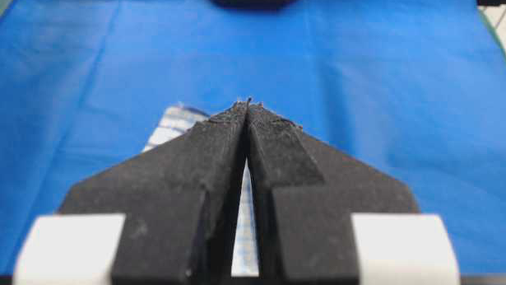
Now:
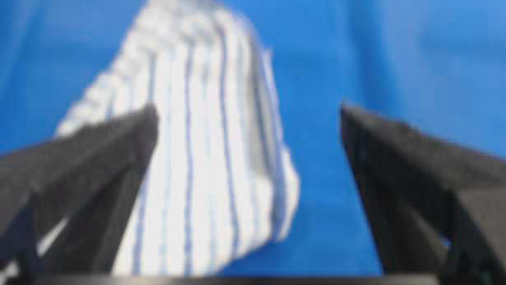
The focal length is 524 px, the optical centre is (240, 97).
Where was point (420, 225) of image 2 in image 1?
on the gripper
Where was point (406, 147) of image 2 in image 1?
on the gripper
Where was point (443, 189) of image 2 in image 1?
on the gripper
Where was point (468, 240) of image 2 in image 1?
on the gripper
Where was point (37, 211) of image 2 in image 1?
on the gripper
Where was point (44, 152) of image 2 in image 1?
on the gripper
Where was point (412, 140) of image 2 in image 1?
on the gripper
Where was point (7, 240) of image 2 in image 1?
on the gripper
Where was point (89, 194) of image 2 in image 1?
on the gripper
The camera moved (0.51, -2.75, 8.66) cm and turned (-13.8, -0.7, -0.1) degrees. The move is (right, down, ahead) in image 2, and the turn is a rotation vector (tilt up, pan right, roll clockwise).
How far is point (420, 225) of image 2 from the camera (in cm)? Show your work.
In image 1: it moves with the camera, so can't triangulate
Depth ≈ 12.9 cm
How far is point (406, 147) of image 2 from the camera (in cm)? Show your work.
In image 1: it moves with the camera, so can't triangulate
Depth ≈ 11.6 cm
